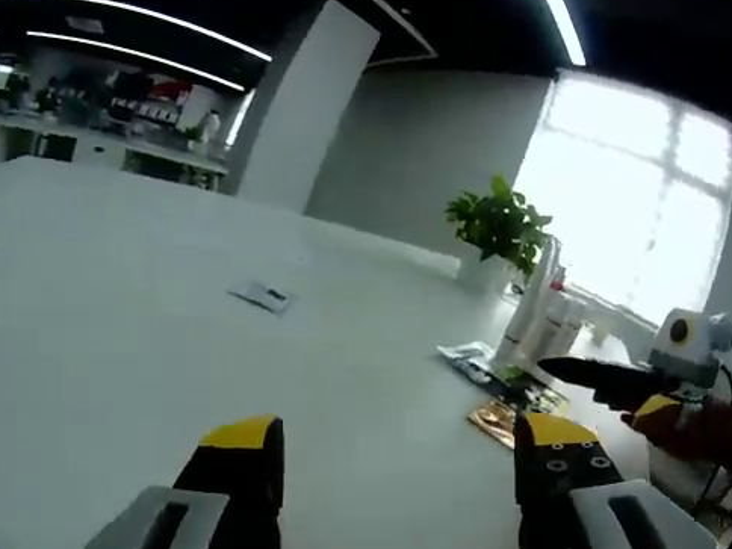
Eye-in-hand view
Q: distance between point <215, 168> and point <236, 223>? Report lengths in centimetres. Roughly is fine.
187cm.
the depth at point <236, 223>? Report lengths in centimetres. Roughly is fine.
65cm.
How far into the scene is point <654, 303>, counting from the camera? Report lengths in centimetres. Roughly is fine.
151cm.
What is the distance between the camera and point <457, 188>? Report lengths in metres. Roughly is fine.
2.57m.
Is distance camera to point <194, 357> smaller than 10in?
Yes.
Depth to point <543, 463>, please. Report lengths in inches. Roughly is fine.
3in.
